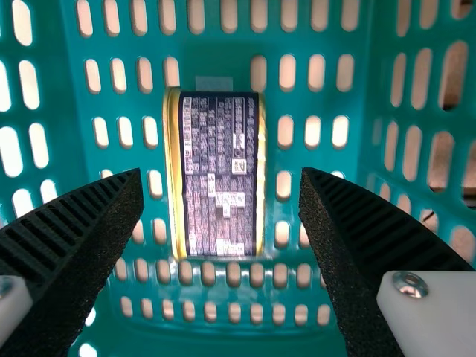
> dist the green basket at [377, 119] to the small can at [213, 130]?
A) 0.155 m
B) 0.102 m
C) 0.236 m
D) 0.067 m
B
> Can you estimate how long the small can is?
A) 0.090 m
B) 0.060 m
C) 0.136 m
A
> Would the small can make it through a 0.02 m-wide passage?
A) No
B) Yes
A
